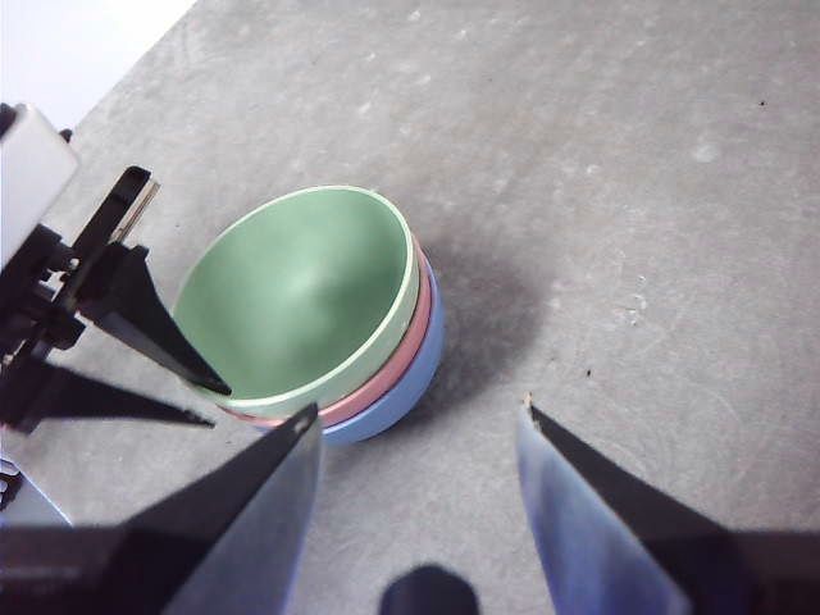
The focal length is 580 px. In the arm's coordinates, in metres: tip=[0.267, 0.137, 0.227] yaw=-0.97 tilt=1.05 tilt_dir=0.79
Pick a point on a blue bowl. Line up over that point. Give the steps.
Blue bowl: at (397, 402)
Where the gripper would land: (541, 602)
Offset right in the picture ≈ -0.063 m
Offset up in the picture ≈ 0.094 m
Picture right, in the arm's axes = (cos(yaw), sin(yaw)) = (cos(-0.97), sin(-0.97)) = (0.565, -0.825)
Picture up, in the arm's axes = (-sin(yaw), cos(yaw)) = (0.825, 0.565)
Move = offset right × picture right + offset up × picture up = -0.063 × (0.565, -0.825) + 0.094 × (0.825, 0.565) = (0.042, 0.105) m
Goal = tip + move = (0.267, 0.137) + (0.042, 0.105) = (0.309, 0.242) m
Length of the move = √(0.042² + 0.105²) = 0.113 m
Lined up before moving (within 0.02 m)? 0.113 ≥ 0.02, so no
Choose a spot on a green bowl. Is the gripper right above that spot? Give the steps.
Green bowl: at (297, 304)
Where the gripper would land: (541, 602)
Offset right in the picture ≈ -0.141 m
Offset up in the picture ≈ 0.184 m
Picture right, in the arm's axes = (cos(yaw), sin(yaw)) = (cos(-0.97), sin(-0.97)) = (0.565, -0.825)
Picture up, in the arm's axes = (-sin(yaw), cos(yaw)) = (0.825, 0.565)
Move = offset right × picture right + offset up × picture up = -0.141 × (0.565, -0.825) + 0.184 × (0.825, 0.565) = (0.072, 0.220) m
Goal = tip + move = (0.267, 0.137) + (0.072, 0.220) = (0.339, 0.357) m
Length of the move = √(0.072² + 0.220²) = 0.231 m
Lined up (within 0.02 m)? 0.231 ≥ 0.02, so no
